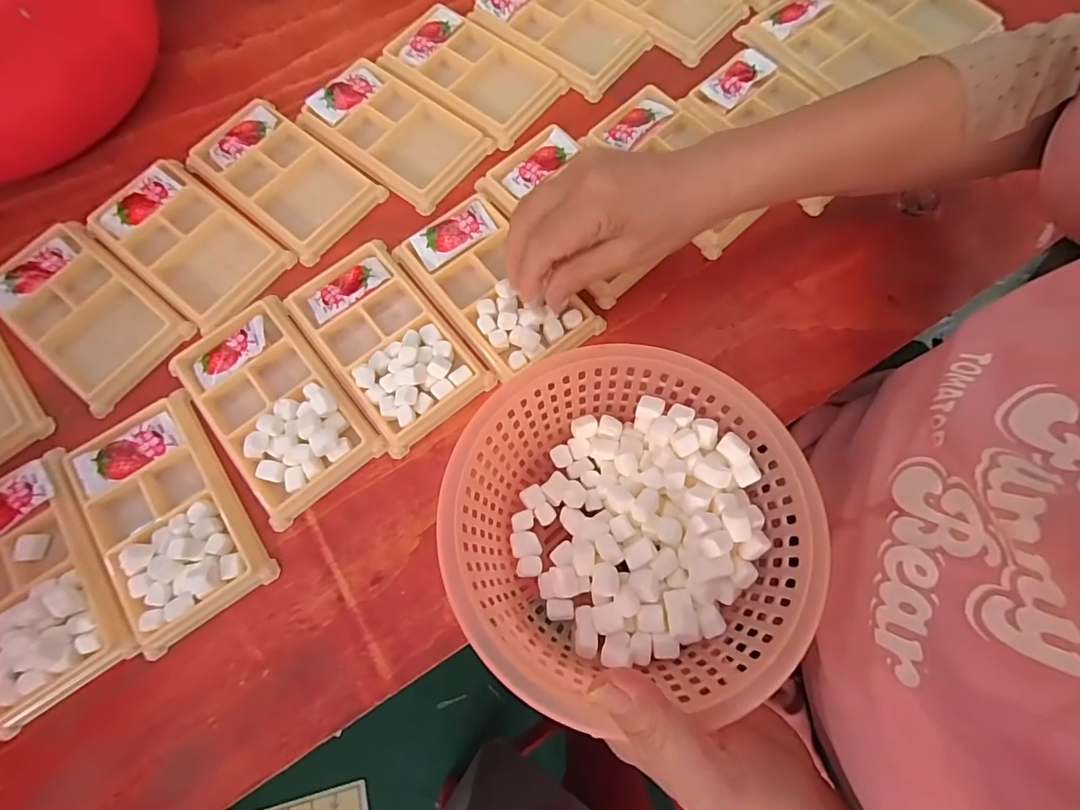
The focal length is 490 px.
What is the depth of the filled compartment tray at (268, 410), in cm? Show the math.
Opposite edges: (219, 328), (330, 490)
Actual span ≈ 12.2 cm
Span in the image = sqrt((330 - 219)^2 + (490 - 328)^2) = 196 px
Depth = focal length * actual span / span in the image = 490 * 12.2 / 196 = 30.5 cm
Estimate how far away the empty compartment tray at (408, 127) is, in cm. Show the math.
Opposite edges: (328, 82), (462, 179)
Actual span ≈ 12.7 cm
Span in the image = sqrt((462 - 328)^2 + (179 - 82)^2) = 165 px
Depth = focal length * actual span / span in the image = 490 * 12.7 / 165 = 37.7 cm
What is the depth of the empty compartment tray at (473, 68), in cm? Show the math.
Opposite edges: (409, 25), (539, 116)
Actual span ≈ 12.8 cm
Span in the image = sqrt((539 - 409)^2 + (116 - 25)^2) = 159 px
Depth = focal length * actual span / span in the image = 490 * 12.8 / 159 = 39.4 cm
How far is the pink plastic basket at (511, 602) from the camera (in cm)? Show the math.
Opposite edges: (611, 344), (613, 740)
Actual span ≈ 20.3 cm
Span in the image = sqrt((613 - 611)^2 + (740 - 344)^2) = 396 px
Depth = focal length * actual span / span in the image = 490 * 20.3 / 396 = 25.1 cm
